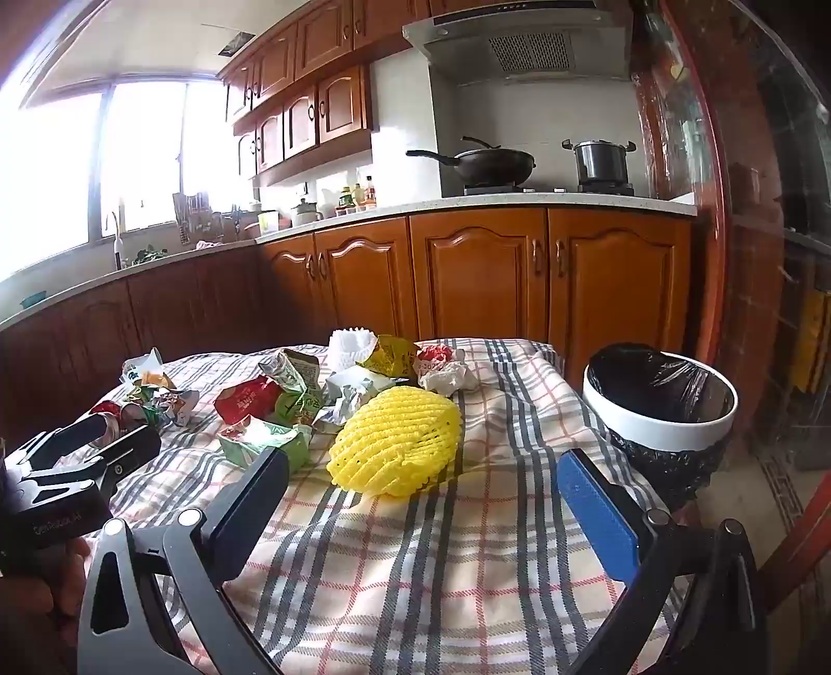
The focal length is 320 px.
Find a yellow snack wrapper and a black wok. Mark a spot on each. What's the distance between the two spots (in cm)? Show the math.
Yellow snack wrapper: at (393, 354), depth ≈ 36.8 cm
Black wok: at (497, 165), depth ≈ 98.0 cm
Difference across the image ≈ 74.5 cm
Depth difference = 98.0 - 36.8 = 61.2 cm
Straight-line distance = √(difference across the image² + depth difference²) = √(74.5² + 61.2²) = 96.4 cm
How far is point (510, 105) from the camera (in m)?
1.120
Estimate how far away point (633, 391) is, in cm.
36.3
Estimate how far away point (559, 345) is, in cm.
93.3
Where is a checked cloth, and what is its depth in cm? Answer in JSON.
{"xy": [480, 572], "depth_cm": 15.5}
